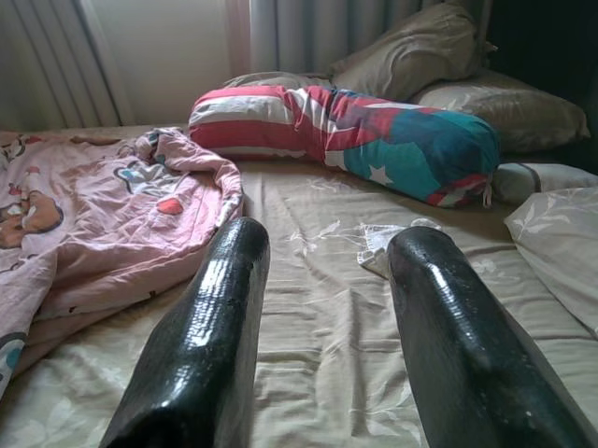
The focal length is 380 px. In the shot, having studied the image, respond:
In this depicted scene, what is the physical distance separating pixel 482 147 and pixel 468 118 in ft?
0.258

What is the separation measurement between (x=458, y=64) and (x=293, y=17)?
0.576m

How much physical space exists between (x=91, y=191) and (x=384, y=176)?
67.5 centimetres

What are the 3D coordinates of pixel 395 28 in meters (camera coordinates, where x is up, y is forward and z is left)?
(0.572, 1.081, -0.274)

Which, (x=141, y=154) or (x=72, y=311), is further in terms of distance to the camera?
(x=141, y=154)

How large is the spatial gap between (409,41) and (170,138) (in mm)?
707

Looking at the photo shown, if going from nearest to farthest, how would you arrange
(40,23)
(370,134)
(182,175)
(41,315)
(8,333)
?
(8,333), (41,315), (370,134), (182,175), (40,23)

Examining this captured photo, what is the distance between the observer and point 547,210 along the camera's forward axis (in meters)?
0.661

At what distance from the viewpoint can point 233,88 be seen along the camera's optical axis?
3.493 feet

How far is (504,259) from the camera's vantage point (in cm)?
68.6

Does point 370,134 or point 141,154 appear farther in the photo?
point 141,154

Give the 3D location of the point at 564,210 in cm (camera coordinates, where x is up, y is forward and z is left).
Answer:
(2.5, 64.3, -45.5)

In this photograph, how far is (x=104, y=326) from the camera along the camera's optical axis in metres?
0.570

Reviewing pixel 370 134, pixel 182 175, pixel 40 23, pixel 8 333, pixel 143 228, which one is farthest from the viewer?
pixel 40 23

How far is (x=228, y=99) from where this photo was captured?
101.5 cm

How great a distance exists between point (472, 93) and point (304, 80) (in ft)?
1.673

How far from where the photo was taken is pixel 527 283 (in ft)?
2.073

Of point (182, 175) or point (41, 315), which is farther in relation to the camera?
point (182, 175)

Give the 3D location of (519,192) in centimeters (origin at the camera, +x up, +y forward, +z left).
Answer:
(7.0, 81.0, -47.5)

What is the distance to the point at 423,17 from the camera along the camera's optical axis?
102.2cm

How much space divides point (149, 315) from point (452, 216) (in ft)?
2.030

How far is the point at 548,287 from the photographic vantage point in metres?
0.613

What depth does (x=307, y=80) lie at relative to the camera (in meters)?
1.202
